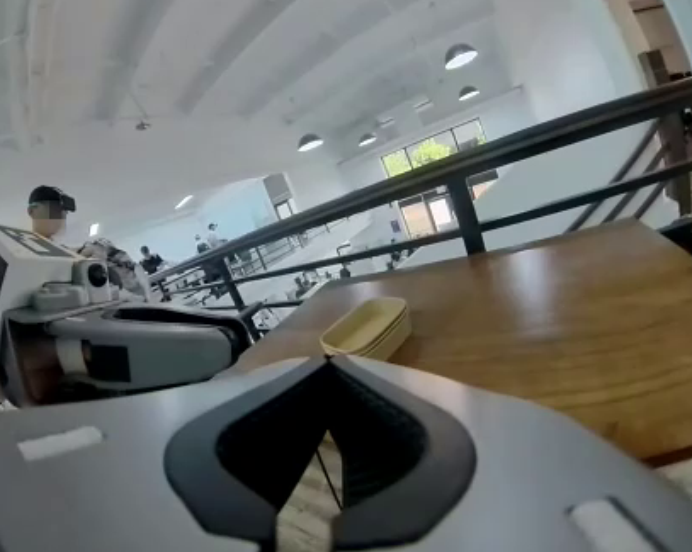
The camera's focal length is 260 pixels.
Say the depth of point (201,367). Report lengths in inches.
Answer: 4.8
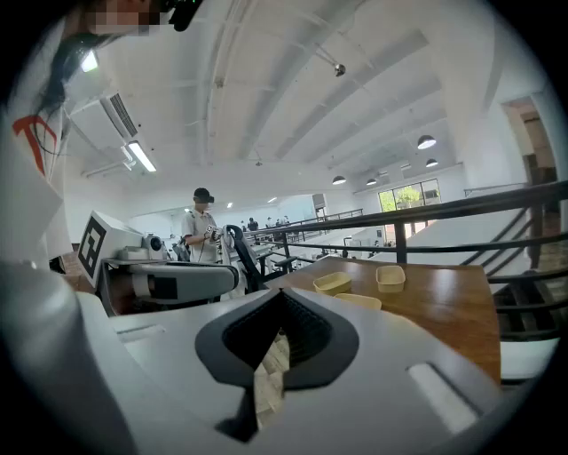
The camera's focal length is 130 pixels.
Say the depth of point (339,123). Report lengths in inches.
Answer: 123.5
